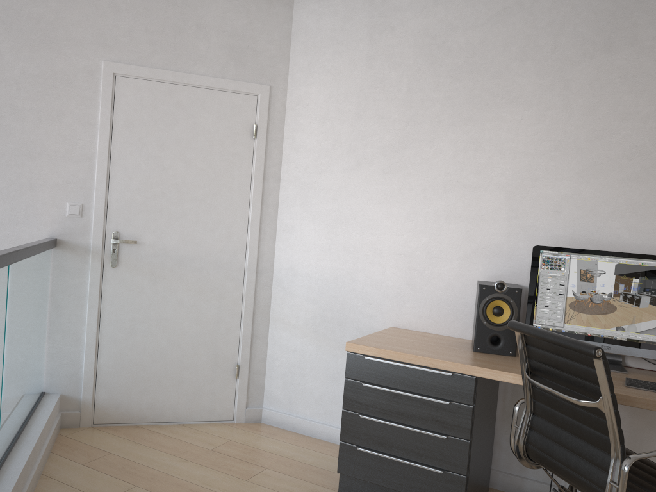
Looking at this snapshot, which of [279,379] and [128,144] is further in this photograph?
[279,379]

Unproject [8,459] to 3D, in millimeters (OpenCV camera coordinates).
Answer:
(-1362, 908, 2423)

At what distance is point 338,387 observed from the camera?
3403 mm

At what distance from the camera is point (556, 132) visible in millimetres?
2837

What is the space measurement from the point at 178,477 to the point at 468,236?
193 cm

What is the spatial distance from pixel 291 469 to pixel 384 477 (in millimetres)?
601

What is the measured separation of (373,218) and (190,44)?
1506 mm

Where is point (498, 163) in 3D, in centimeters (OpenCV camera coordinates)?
(89, -43, 297)

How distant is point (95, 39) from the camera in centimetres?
324

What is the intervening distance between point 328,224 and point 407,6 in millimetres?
1321

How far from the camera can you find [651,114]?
8.68ft

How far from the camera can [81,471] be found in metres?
2.79

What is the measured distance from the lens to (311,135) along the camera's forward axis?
3.49 m

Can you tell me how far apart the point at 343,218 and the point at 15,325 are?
5.89 ft

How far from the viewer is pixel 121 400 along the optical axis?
3396mm

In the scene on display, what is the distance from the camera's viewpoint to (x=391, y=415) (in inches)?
103

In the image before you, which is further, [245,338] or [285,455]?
[245,338]

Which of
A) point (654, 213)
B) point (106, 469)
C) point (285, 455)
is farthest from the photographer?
point (285, 455)

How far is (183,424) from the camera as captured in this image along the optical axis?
3509 mm

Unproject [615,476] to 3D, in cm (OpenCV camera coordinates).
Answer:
(91, 73, 181)

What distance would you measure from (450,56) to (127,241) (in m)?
2.10

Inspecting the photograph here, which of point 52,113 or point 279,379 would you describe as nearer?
point 52,113

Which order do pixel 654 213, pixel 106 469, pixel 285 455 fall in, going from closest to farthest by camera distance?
pixel 654 213 → pixel 106 469 → pixel 285 455
